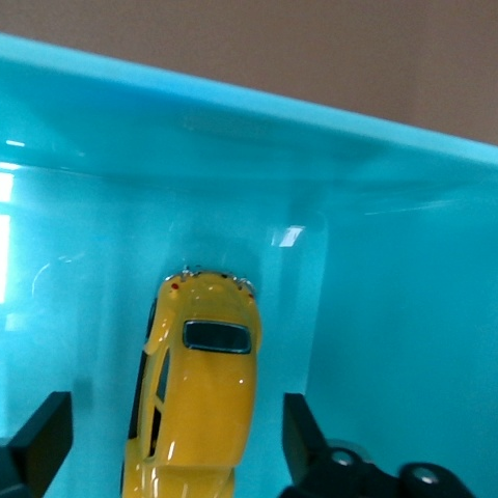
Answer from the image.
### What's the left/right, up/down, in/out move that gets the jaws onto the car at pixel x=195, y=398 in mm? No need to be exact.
right: 7, then up: 11, then back: 18

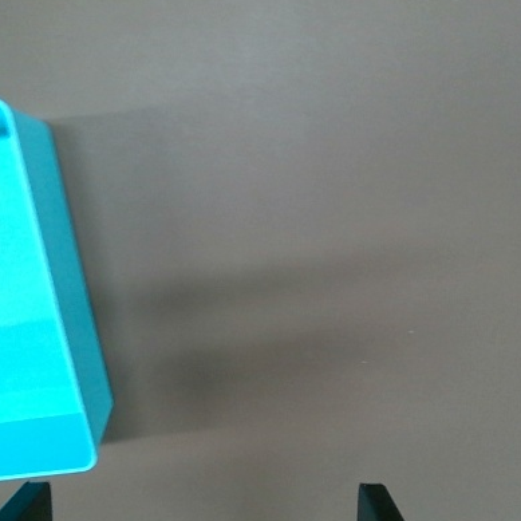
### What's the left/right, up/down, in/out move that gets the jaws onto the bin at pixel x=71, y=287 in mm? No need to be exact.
left: 143, then up: 46, then forward: 311

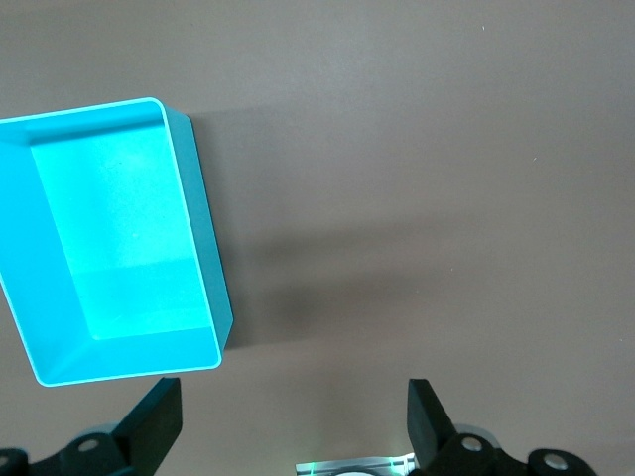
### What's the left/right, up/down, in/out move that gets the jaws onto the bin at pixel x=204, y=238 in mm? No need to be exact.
left: 134, then up: 39, then forward: 316

